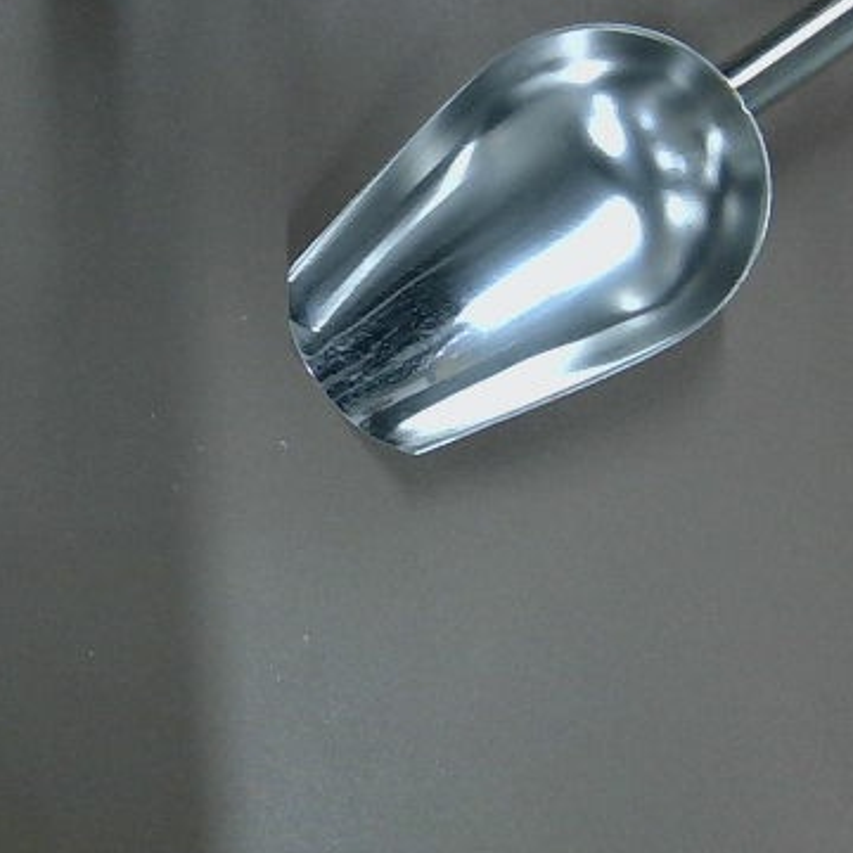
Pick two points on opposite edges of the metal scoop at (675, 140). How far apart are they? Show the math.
True size ≈ 7.9 cm
Edges: (618, 26), (743, 276)
Apparent size = √((743 - 618)² + (276 - 26)²) = 280 px
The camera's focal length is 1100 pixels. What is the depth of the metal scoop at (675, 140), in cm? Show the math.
Depth = focal length · true size / apparent size = 1100 · 7.9 / 280 = 31.0 cm
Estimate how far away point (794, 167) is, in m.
0.344
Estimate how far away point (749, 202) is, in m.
0.307
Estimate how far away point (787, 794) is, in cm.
34.1
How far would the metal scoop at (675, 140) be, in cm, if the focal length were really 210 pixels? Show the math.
Depth = focal length · true size / apparent size = 210 · 7.9 / 280 = 5.9 cm
